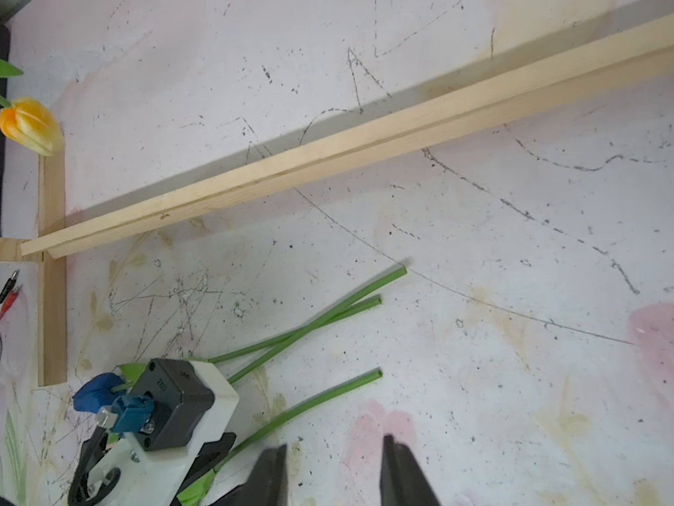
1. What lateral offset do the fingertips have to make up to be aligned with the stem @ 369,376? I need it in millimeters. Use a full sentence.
Taken left-right from the claw, the stem @ 369,376 is located 26 millimeters to the right.
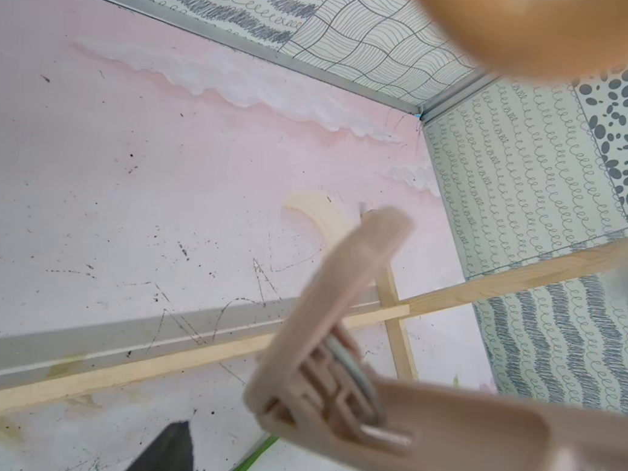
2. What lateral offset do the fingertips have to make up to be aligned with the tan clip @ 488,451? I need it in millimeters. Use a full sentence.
Taken left-right from the claw, the tan clip @ 488,451 is located 23 millimeters to the right.
